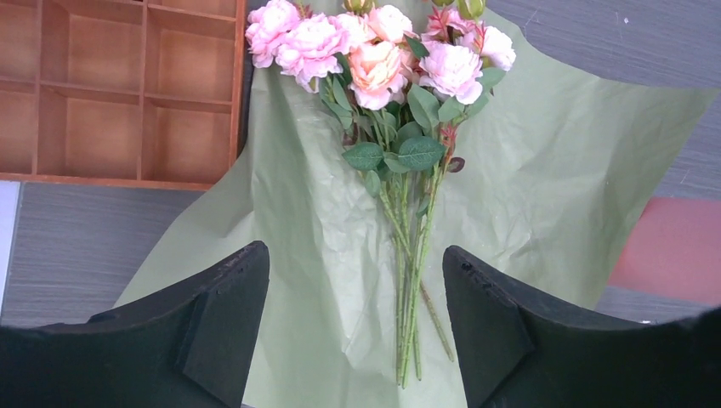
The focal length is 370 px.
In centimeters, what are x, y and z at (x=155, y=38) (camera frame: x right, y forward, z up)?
(-20.7, 36.7, 16.9)

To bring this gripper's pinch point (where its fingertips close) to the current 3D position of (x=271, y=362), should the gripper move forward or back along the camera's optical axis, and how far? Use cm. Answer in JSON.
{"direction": "forward", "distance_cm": 15.6}

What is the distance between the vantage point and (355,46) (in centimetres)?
36.8

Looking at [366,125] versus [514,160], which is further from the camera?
[514,160]

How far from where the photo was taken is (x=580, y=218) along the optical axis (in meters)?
0.465

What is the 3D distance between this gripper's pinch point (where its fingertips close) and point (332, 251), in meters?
0.290

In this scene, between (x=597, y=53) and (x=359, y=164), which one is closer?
(x=359, y=164)

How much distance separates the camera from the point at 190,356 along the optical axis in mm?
81

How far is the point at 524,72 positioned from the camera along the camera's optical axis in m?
0.488

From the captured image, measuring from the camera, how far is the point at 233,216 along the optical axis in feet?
1.009

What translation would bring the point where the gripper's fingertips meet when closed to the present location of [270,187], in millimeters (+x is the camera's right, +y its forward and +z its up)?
(-81, 194, 36)

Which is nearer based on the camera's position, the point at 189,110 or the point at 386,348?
the point at 189,110

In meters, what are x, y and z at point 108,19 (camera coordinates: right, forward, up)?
(-0.256, 0.369, 0.190)

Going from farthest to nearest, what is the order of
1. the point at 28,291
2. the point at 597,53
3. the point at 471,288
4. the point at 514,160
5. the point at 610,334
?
1. the point at 597,53
2. the point at 514,160
3. the point at 28,291
4. the point at 471,288
5. the point at 610,334

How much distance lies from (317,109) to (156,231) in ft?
0.727

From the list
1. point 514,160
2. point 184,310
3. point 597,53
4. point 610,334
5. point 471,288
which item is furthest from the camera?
point 597,53

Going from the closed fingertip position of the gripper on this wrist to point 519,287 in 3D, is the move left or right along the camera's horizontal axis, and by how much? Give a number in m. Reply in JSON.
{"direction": "right", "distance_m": 0.044}

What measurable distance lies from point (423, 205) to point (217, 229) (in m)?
0.225

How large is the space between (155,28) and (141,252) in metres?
0.231

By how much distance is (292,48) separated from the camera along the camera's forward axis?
344mm

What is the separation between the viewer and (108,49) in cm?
37.3

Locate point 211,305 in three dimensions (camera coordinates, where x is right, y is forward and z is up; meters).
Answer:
(-0.037, 0.092, -0.025)

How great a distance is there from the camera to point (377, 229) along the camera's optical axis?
0.449 m

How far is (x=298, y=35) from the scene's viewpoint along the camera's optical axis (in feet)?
1.124

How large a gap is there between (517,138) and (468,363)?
0.440 meters

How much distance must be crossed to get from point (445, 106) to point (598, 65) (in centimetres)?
32.1

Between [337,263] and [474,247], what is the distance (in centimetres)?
18.3
